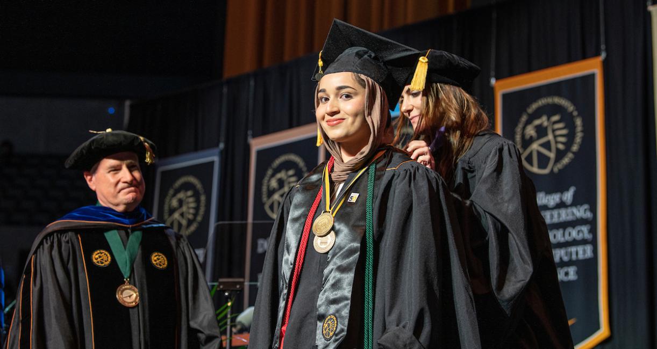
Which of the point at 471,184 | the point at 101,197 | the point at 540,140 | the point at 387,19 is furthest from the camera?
the point at 387,19

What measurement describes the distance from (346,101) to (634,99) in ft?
10.2

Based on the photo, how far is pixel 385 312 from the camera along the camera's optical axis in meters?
2.14

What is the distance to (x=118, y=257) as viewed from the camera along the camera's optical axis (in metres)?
3.68

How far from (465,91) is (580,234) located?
8.02ft

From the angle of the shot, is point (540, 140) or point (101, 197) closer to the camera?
point (101, 197)

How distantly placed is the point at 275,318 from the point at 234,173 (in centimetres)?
563

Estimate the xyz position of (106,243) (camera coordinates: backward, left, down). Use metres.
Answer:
(-3.71, 1.04, 0.32)

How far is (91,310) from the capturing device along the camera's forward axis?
353cm

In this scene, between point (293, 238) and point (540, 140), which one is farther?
point (540, 140)

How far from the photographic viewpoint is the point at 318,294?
2.26 meters

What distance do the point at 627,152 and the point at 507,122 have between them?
0.96 m

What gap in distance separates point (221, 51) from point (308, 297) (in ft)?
23.7

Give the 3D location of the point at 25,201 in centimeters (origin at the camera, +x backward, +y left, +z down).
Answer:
(-1032, 396, 35)

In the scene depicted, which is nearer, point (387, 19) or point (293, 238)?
point (293, 238)

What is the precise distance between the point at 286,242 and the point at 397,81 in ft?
2.11

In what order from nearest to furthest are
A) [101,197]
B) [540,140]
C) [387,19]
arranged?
1. [101,197]
2. [540,140]
3. [387,19]

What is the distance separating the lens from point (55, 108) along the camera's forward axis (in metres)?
10.4

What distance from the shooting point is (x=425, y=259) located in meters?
2.15

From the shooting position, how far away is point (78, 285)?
11.8 feet

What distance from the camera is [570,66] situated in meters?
5.32

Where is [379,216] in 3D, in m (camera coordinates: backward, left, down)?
(-2.29, -0.15, 0.12)

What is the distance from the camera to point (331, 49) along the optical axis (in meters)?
2.61
